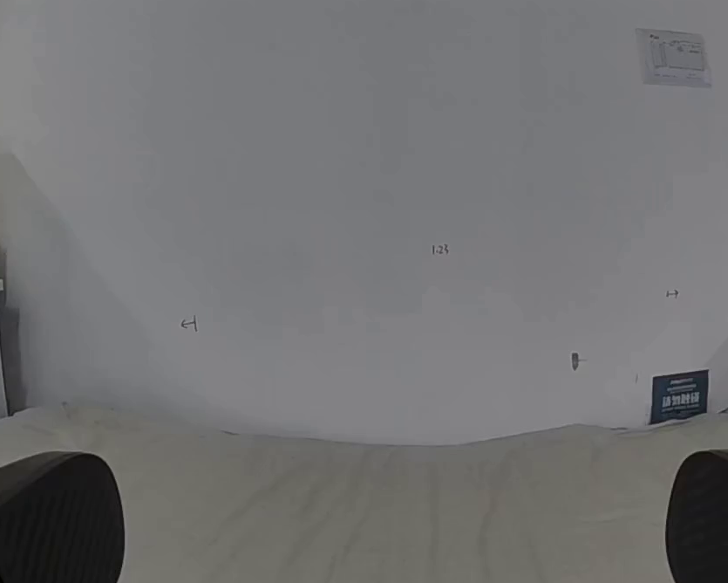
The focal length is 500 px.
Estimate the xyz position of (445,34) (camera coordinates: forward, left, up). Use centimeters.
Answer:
(112.2, -20.5, 64.8)

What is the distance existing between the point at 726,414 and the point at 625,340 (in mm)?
363

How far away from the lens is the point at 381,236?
1184mm

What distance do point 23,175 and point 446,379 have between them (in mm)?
1389

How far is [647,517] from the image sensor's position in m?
0.693

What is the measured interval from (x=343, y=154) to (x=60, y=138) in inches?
34.77

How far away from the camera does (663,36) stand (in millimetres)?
1053

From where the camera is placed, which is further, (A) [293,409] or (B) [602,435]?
(A) [293,409]

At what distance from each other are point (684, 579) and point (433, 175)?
44.86 inches

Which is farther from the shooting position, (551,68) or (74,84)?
(74,84)

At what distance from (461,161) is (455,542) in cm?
83.9

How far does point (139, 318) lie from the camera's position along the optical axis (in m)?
1.273

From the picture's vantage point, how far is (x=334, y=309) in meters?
1.211

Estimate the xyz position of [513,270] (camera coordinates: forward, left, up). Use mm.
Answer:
(1158, -359, 44)

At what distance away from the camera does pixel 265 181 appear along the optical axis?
1.205m

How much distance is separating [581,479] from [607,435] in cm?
26.2

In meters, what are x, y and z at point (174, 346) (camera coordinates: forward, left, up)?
(1.266, 0.503, -0.156)

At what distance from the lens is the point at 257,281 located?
1228mm

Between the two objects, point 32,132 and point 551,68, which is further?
point 32,132

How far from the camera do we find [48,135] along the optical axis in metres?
1.271

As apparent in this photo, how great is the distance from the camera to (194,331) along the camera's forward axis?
1.257 meters
